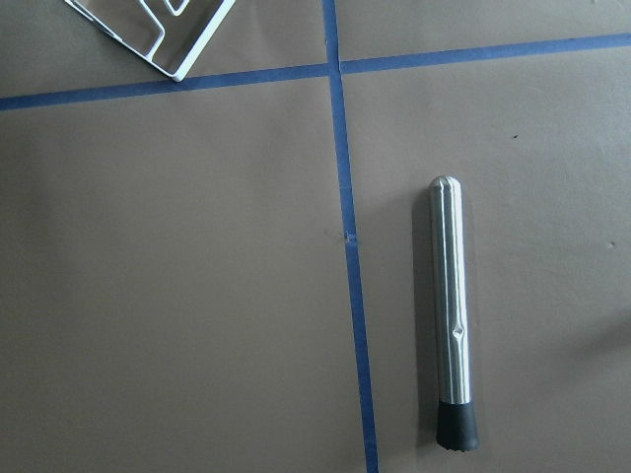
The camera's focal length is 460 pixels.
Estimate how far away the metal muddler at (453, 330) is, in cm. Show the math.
True size: about 20.6 cm
Edges: (450, 176), (457, 449)
Apparent size = sqrt((457 - 450)^2 + (449 - 176)^2) = 273 px
Distance from the camera = focal length * true size / apparent size = 460 * 20.6 / 273 = 34.7 cm
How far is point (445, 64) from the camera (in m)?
0.359
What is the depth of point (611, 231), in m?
0.363
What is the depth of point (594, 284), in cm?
36.5
